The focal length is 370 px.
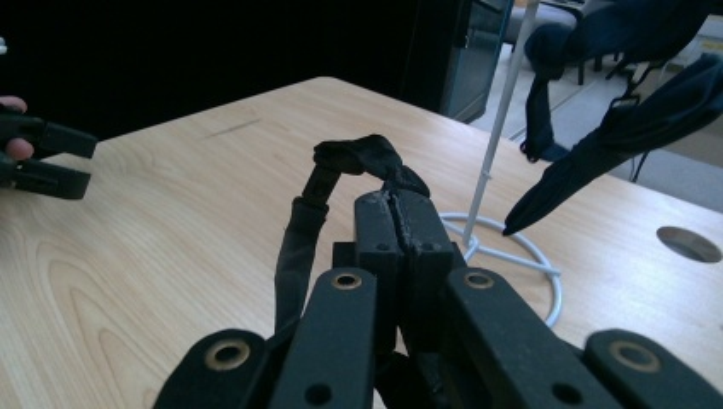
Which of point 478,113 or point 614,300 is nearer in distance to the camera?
point 614,300

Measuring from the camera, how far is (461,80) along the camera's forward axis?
5.334 ft

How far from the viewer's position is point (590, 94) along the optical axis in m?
2.56

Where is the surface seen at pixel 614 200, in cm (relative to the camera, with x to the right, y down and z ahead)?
(26.9, -0.5, 38.7)

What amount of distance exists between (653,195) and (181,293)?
18.67 inches

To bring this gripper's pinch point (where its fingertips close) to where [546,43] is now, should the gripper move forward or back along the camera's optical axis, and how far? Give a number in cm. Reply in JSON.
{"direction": "forward", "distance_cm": 3.2}

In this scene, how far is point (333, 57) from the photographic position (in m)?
1.45

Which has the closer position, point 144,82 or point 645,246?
point 645,246

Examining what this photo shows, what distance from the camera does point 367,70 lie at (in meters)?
1.47

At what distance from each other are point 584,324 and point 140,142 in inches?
18.81

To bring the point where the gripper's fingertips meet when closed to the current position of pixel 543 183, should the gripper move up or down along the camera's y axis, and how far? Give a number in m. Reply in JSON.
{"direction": "up", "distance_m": 0.019}

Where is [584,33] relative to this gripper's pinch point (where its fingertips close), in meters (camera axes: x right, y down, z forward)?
(0.072, -0.070, 0.020)

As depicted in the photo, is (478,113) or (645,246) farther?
(478,113)

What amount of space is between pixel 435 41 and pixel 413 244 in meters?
1.44

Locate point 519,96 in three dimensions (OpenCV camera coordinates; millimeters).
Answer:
(1069, -732, 2472)

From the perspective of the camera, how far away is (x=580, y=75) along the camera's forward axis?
2.92m

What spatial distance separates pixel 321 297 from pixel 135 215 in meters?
0.33

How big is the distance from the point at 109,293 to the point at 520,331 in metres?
0.29

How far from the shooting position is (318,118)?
1.672 feet

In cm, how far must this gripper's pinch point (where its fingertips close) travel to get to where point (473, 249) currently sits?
17.6

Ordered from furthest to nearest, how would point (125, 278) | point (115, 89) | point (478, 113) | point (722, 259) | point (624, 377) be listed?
1. point (478, 113)
2. point (115, 89)
3. point (722, 259)
4. point (125, 278)
5. point (624, 377)

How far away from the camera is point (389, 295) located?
0.08 metres

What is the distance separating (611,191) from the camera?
40.1 cm

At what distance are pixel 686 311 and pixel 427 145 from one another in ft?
0.95

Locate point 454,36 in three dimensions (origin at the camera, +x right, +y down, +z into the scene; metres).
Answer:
(0.350, -0.625, 1.364)

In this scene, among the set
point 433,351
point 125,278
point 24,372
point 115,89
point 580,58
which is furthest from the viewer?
point 115,89

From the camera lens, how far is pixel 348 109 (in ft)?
1.78
